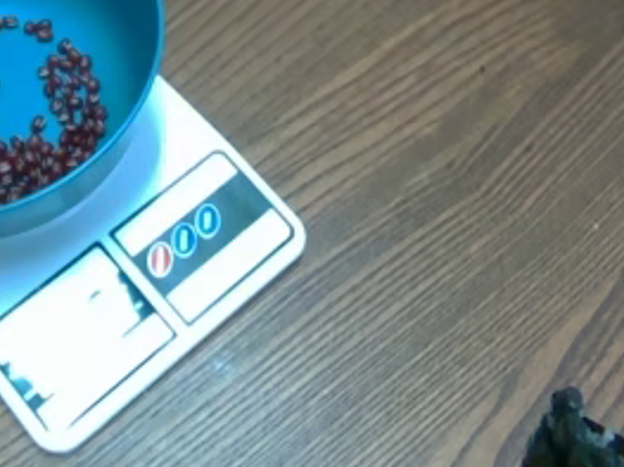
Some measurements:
- Between point [43, 432] and point [530, 181], what's closest to the camera?
[A] point [43, 432]
[B] point [530, 181]
- [A]
- Which object, point [58, 408] or point [513, 342], has more distance to the camera?
[A] point [513, 342]
[B] point [58, 408]
- [A]
- What's the camera's distance to the white scale at [115, 314]?
[A] 64.5 cm
[B] 33.2 cm
[C] 17.1 cm
[D] 125.3 cm
- [B]
- How far does the camera sit from point [395, 214]?
[A] 39.1 cm
[B] 9.6 cm
[C] 19.4 cm
- [A]
- Is point [126, 167] more than 50 cm from where the picture was taken?
[A] Yes
[B] No
- [B]
